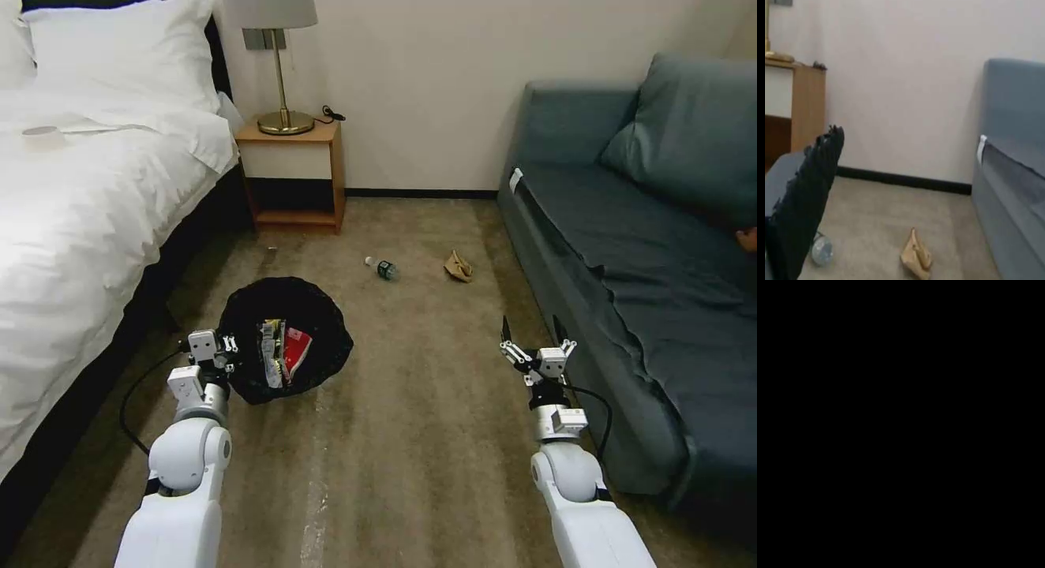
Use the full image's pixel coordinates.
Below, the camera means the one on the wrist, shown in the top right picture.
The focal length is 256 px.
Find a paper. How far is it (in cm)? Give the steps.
Location: (916, 257)
Edge pixels: (906, 242), (929, 279)
Span in the image = √((929 - 906)² + (279 - 242)²) = 44 px
Physical span ≈ 13.1 cm
Distance = focal length × physical span / span in the image = 256 × 13.1 / 44 = 76.2 cm
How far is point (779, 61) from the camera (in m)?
1.055
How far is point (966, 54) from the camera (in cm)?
138.4
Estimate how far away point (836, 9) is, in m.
1.358
